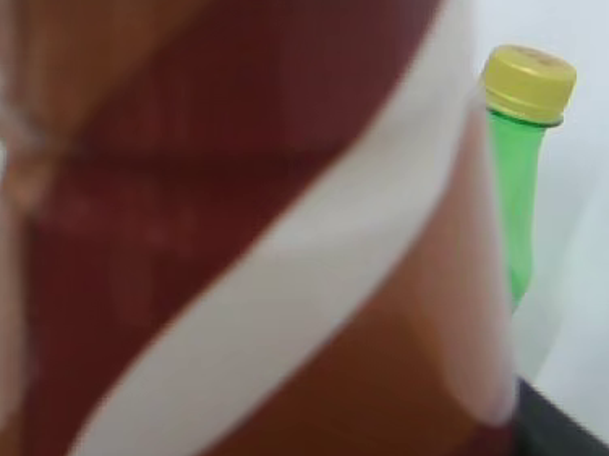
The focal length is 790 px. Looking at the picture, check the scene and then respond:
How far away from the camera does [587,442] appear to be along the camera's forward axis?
9.0 centimetres

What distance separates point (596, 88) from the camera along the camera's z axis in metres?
0.404

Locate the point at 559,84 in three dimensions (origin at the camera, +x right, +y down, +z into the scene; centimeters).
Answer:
(9.8, -5.5, 31.5)

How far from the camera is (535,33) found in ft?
1.363

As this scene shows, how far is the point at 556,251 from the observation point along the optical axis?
435 millimetres

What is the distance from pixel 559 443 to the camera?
8.8 cm

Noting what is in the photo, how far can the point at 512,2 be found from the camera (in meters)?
0.418

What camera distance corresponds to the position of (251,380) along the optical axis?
0.066 meters

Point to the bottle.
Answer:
(238, 285)

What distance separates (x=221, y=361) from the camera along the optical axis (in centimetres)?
6.5

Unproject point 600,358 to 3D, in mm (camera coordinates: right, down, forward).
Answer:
(155, 69, 430)
